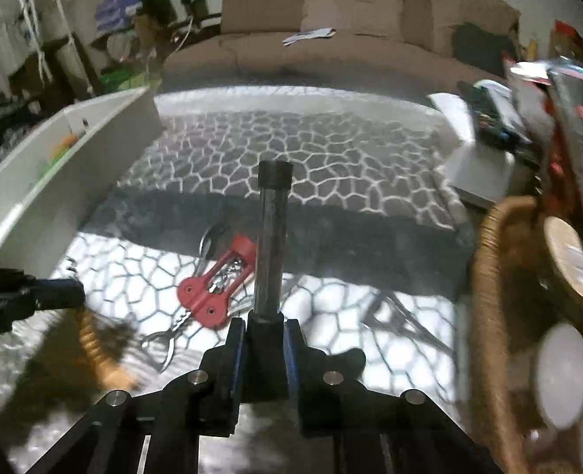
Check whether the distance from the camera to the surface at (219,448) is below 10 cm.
no
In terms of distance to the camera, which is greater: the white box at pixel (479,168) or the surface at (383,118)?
the surface at (383,118)
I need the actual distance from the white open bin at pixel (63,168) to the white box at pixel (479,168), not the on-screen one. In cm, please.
54 cm
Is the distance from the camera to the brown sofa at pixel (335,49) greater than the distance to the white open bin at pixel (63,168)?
yes
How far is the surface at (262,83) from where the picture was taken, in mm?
1006 mm
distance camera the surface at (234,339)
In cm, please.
10 cm
